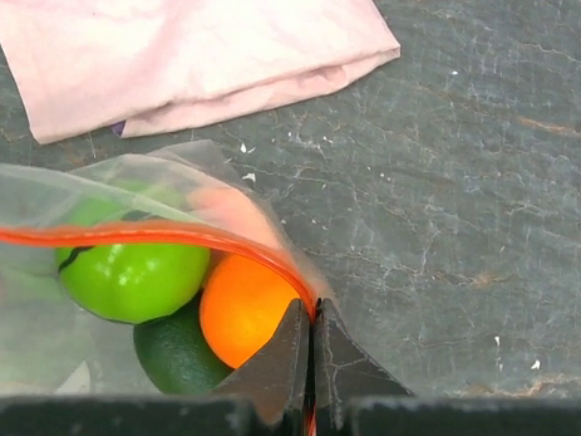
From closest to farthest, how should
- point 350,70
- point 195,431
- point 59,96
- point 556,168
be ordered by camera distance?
point 195,431, point 59,96, point 350,70, point 556,168

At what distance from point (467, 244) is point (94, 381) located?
33.3cm

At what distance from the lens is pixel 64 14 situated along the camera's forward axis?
39.4cm

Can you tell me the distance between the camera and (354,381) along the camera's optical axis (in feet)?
0.272

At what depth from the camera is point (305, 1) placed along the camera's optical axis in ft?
1.381

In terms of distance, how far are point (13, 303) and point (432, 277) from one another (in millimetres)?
336

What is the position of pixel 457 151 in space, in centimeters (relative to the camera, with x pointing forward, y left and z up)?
(45.8, -15.8, 6.3)

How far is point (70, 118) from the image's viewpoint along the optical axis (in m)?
0.382

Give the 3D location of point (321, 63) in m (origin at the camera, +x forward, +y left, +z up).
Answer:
(0.416, -0.027, 0.128)

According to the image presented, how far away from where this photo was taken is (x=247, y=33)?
1.330 ft

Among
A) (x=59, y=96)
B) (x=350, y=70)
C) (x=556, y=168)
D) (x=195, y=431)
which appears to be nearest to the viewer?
(x=195, y=431)

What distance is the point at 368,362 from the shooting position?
9.3 cm

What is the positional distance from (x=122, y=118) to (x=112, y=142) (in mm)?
23

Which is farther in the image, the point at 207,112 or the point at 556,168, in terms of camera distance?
the point at 556,168

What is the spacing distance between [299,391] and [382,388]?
0.014 meters

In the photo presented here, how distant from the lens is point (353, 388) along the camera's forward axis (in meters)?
0.080

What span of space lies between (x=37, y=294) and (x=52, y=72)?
0.169 meters

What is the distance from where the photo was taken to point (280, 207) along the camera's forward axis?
0.414m

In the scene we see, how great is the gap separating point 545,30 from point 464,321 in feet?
1.038

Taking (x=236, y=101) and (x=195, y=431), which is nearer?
(x=195, y=431)

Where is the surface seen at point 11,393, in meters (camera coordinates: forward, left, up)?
(0.361, 0.204, -0.129)

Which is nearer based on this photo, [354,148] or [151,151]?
[151,151]

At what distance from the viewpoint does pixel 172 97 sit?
38.6 cm
